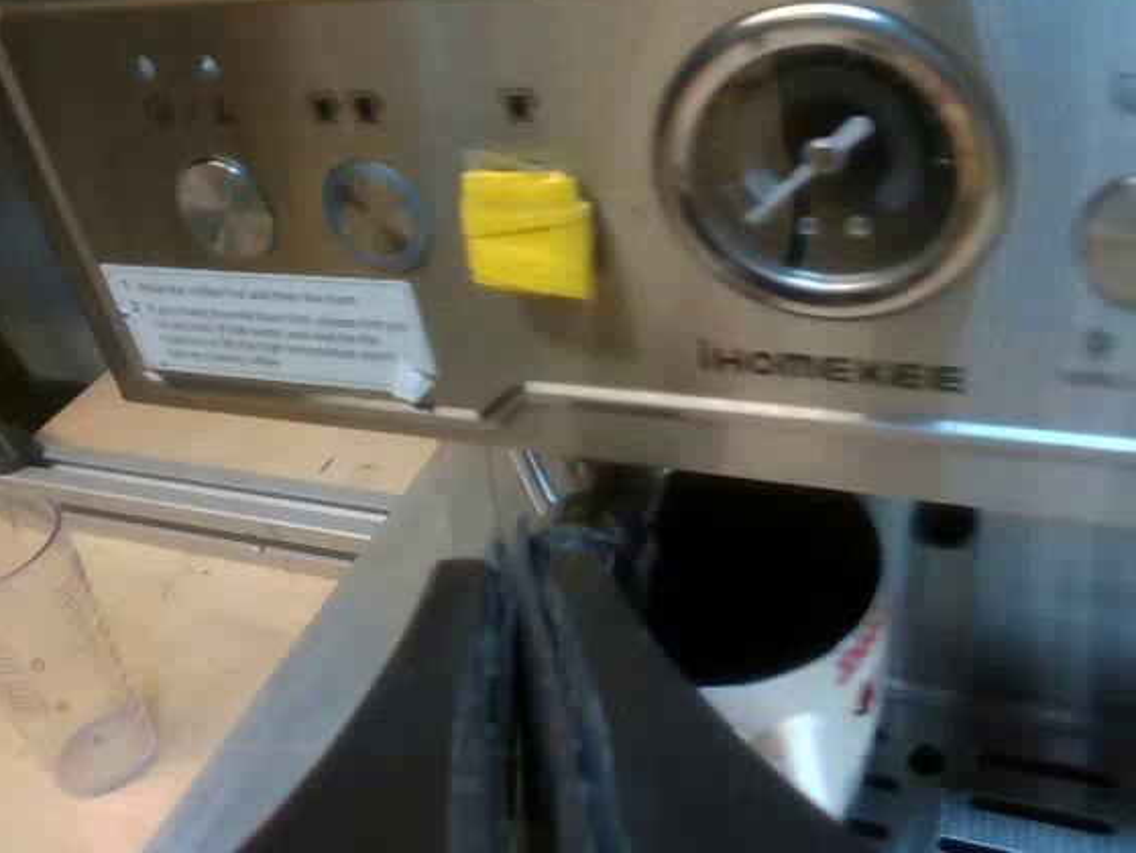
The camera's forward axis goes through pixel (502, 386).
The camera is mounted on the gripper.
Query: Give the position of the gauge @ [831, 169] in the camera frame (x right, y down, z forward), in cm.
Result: (4.4, -2.9, 16.8)
